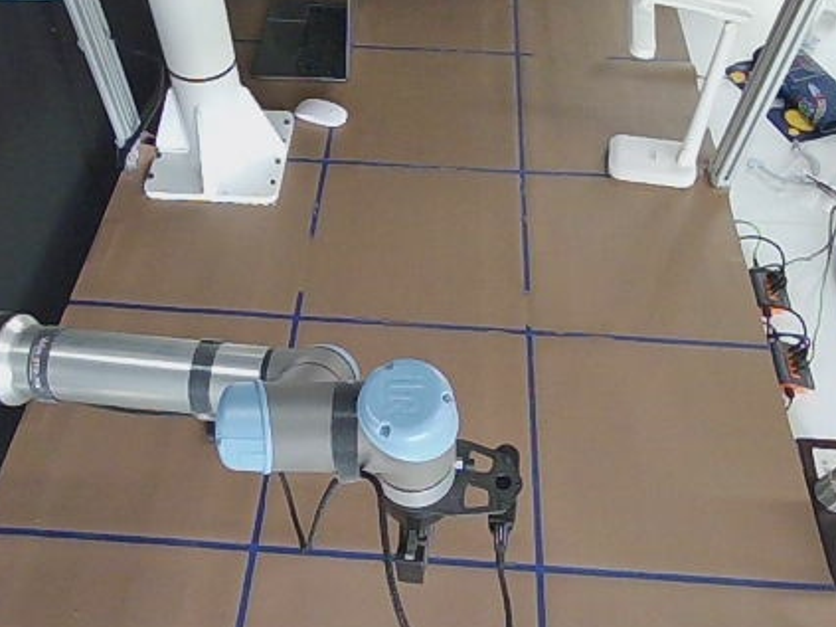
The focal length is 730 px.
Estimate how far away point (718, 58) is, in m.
1.262
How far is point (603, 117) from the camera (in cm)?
156.6
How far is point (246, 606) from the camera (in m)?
0.980
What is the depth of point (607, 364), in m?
1.202
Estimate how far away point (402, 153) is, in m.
1.502
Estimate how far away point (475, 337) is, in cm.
123.5
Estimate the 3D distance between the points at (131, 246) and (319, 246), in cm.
34.8
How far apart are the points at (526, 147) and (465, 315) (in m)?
0.462
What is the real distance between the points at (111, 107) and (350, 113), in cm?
47.8
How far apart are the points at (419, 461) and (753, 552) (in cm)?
69.0
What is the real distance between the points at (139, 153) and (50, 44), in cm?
24.1
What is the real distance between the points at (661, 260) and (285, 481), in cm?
78.4
